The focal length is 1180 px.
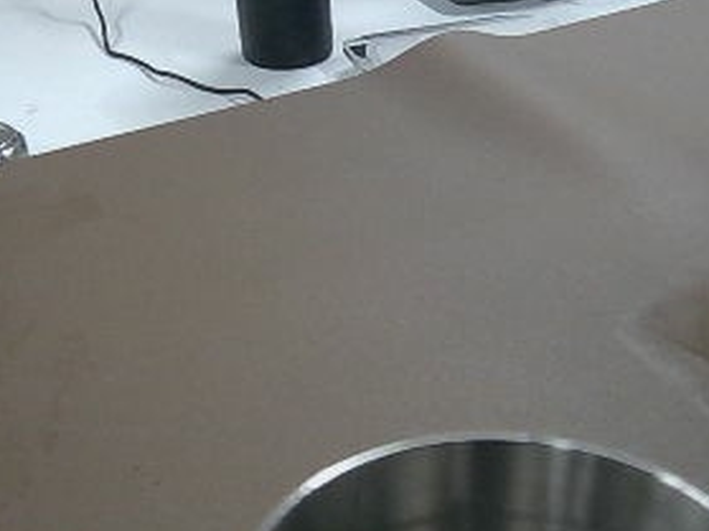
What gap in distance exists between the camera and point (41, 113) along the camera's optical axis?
0.85 m

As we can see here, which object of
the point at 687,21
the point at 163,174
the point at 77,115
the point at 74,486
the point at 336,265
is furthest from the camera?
the point at 77,115

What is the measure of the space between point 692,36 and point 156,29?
0.49 metres

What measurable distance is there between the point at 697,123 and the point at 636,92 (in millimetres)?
43

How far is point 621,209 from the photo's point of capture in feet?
1.58

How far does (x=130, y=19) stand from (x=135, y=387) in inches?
25.98

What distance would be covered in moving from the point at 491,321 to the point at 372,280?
0.05 metres

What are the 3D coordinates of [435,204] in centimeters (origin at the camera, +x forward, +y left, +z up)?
(49.3, -3.4, 2.5)

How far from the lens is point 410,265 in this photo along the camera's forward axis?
1.489 feet

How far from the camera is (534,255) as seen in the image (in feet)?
1.49

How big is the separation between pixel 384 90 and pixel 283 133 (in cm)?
6.4

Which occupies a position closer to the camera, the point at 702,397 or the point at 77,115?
the point at 702,397

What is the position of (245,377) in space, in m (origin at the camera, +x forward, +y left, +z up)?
(0.399, 0.037, -0.038)

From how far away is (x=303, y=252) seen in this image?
1.526 feet

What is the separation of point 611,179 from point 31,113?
0.49 metres

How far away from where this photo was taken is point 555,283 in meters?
0.44

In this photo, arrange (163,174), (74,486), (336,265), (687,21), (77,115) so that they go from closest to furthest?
(74,486)
(336,265)
(163,174)
(687,21)
(77,115)

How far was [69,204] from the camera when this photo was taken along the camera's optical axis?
50.9 cm

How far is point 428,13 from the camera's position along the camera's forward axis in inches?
38.34

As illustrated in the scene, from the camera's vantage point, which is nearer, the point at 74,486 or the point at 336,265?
the point at 74,486

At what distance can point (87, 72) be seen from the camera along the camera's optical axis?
0.91 metres

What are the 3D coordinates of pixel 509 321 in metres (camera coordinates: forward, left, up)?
(0.418, -0.055, -0.020)

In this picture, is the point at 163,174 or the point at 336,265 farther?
the point at 163,174
